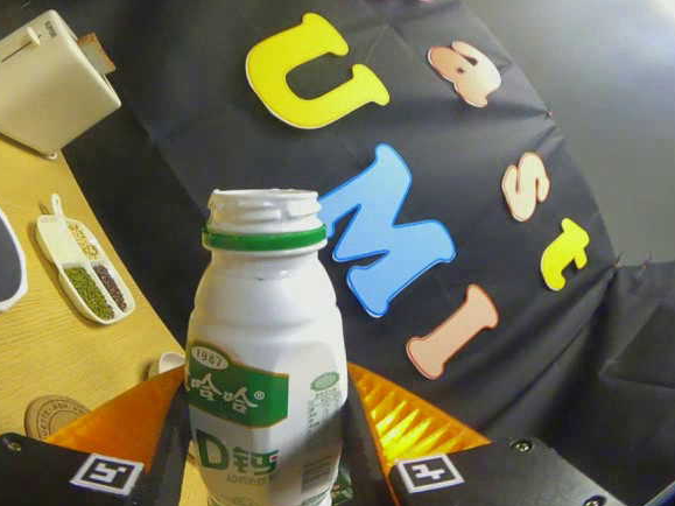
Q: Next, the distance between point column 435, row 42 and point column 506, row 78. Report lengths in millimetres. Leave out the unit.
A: 281
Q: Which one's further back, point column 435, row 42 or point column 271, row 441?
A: point column 435, row 42
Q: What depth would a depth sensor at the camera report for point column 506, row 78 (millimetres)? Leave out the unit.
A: 1080
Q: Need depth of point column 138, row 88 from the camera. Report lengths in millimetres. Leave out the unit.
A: 785
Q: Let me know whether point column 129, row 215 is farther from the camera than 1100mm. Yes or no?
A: no
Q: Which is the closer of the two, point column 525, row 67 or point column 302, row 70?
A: point column 302, row 70
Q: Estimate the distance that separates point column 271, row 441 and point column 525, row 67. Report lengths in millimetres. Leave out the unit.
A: 1449
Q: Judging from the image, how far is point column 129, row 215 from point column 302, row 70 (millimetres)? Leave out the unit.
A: 617
